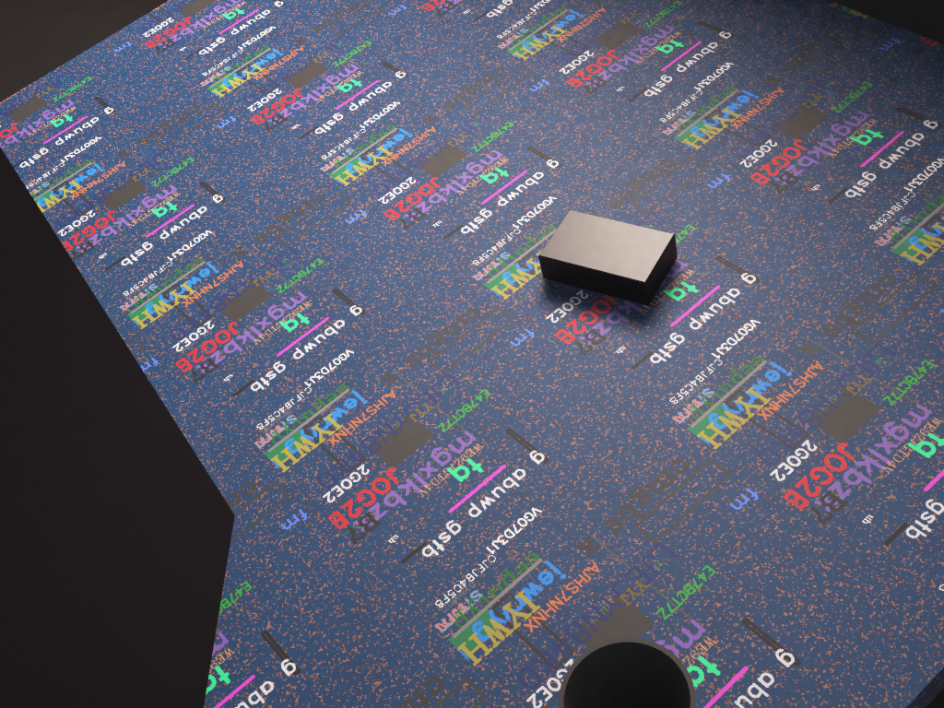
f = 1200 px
Q: i need the depth for the box near 608,256
I need it in millimeters.
A: 971 millimetres.
Q: Could you estimate how far the spot at 375,307 is from the camera? I need it in millimeters.
A: Close to 1027 millimetres.
Q: Hey, which is nearer the camera, the spot at 767,289 or the spot at 412,139?
A: The spot at 767,289 sits closer.
Q: Could you estimate how far the spot at 607,592 is from the camera? I need it in millimeters.
A: Around 807 millimetres.
Q: How much further from the camera does the spot at 766,48 appear to be than the spot at 604,654? I need it in millimeters.
A: About 444 millimetres.
Q: Give an estimate of the distance between the spot at 412,139 and the spot at 607,592. I need it in millimeters.
A: They're about 535 millimetres apart.
Q: Where along the depth axis is the spot at 775,614, counting from the camera? I need it in millimeters.
A: About 773 millimetres.
Q: Say how far the spot at 604,654 is from the box near 608,256. I need it in millimeters.
A: The distance is about 370 millimetres.
